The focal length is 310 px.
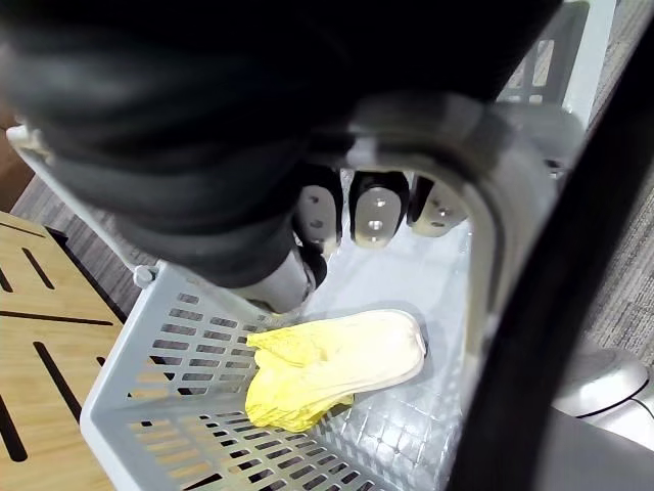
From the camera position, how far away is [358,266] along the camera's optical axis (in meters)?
0.36

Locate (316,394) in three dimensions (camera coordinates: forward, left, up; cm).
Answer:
(30.0, 0.3, -13.3)

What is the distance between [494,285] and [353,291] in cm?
28.3

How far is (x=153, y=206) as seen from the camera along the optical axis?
5.9 centimetres

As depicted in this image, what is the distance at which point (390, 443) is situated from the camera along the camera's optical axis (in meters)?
0.29

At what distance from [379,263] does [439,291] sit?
0.230 ft

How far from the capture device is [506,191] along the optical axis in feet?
0.21

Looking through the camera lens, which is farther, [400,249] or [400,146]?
[400,249]

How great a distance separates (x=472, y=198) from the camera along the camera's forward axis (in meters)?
0.07

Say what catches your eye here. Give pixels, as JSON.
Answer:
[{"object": "basket", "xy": [175, 431]}]

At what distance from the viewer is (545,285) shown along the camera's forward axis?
71 mm

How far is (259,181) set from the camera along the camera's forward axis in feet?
0.20

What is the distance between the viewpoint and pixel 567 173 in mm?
72

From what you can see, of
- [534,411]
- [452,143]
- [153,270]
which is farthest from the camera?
[153,270]

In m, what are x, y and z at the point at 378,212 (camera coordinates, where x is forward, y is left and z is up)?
(0.097, -0.019, 0.014)

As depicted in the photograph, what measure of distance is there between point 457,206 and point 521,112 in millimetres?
28

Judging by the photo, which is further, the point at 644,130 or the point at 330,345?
the point at 330,345

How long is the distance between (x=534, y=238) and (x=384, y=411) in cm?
28.5
